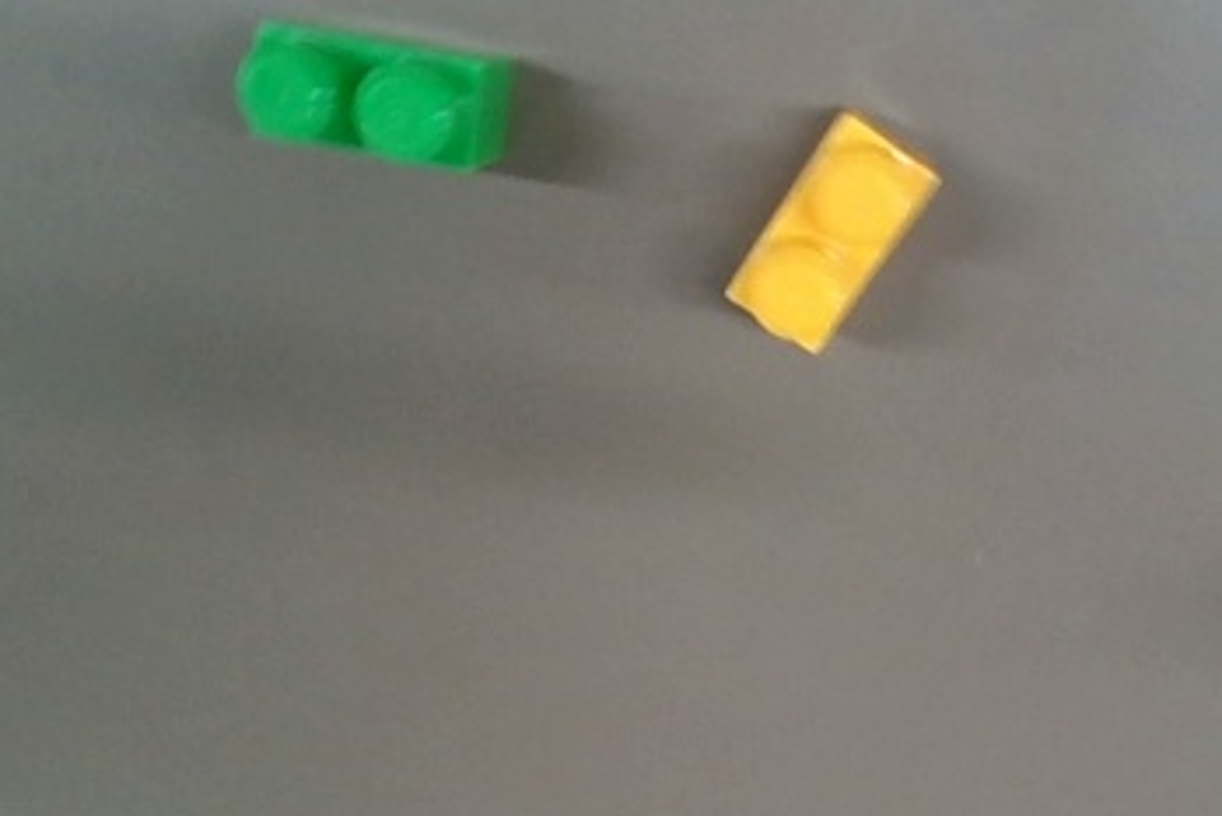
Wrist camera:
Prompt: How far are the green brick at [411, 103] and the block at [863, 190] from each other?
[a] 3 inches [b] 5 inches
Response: [b]

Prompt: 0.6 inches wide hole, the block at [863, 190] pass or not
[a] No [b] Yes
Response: [a]

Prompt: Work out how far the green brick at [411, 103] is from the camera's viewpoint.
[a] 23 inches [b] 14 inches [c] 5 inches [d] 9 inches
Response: [b]

